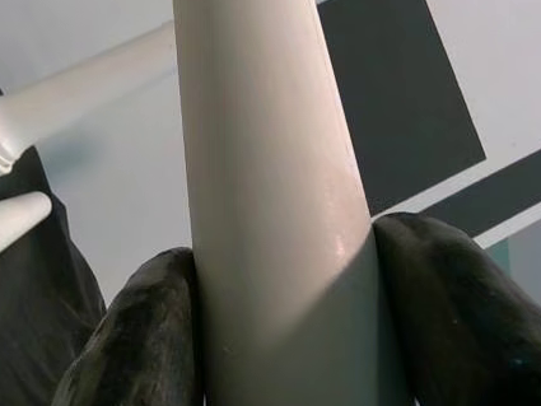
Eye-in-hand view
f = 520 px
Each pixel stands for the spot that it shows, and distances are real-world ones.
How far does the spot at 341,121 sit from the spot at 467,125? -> 0.556 m.
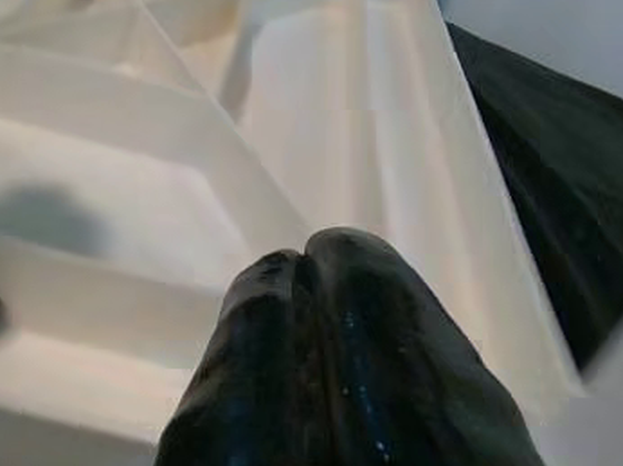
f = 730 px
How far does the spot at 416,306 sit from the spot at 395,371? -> 0.010 m.
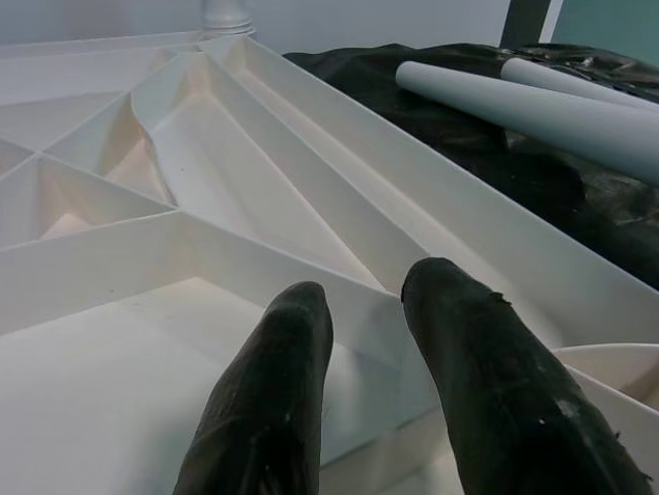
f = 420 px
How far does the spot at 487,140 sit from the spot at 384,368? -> 0.188 m.
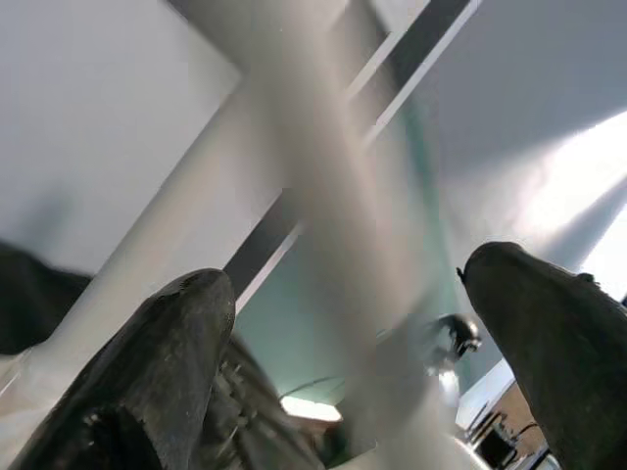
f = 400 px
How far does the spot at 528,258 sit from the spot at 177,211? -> 0.214 m.
